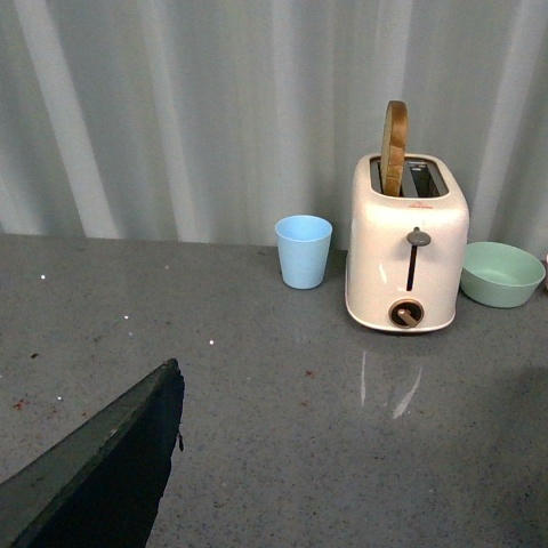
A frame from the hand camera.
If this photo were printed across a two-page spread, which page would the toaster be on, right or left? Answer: right
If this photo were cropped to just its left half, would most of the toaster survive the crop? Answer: no
